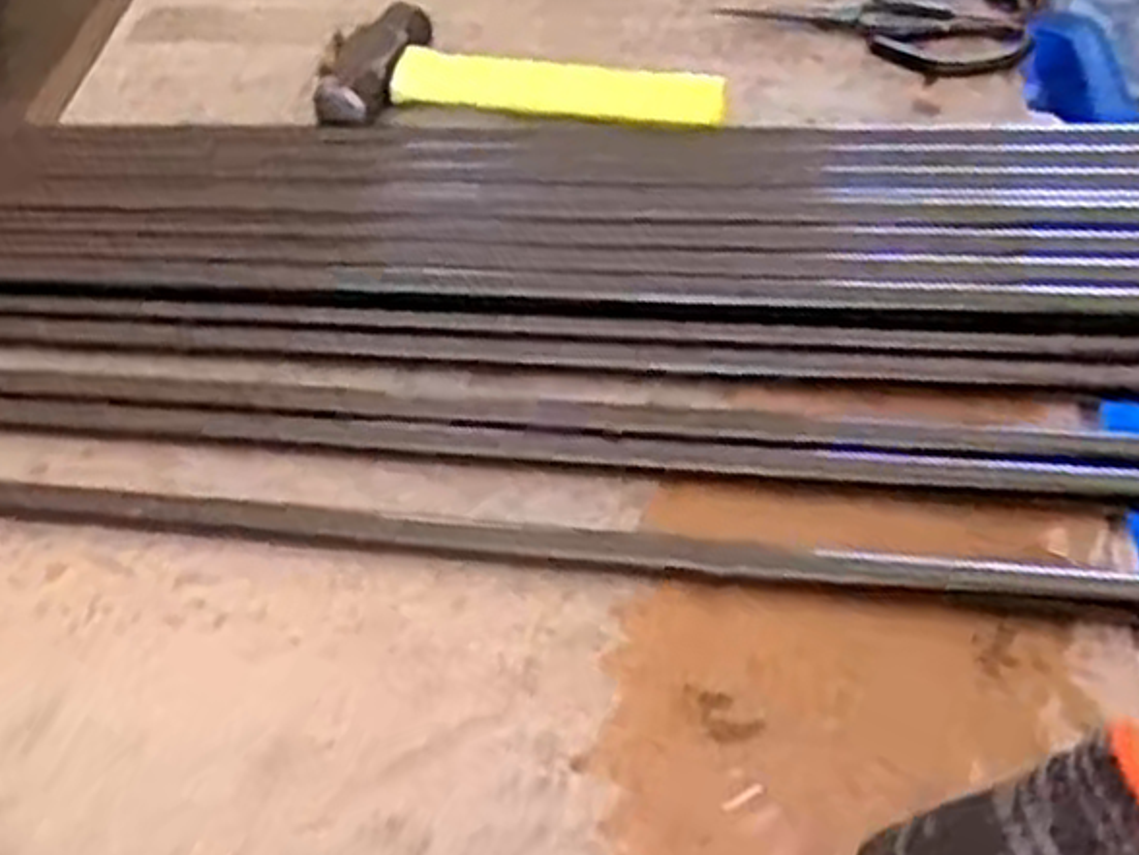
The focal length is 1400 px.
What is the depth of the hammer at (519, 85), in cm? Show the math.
Opposite edges: (315, 80), (726, 85)
Real size across the line of sight ≈ 24.5 cm
Size in the image = √((726 - 315)² + (85 - 80)²) = 411 px
Depth = focal length × real size / size in the image = 1400 × 24.5 / 411 = 83.5 cm
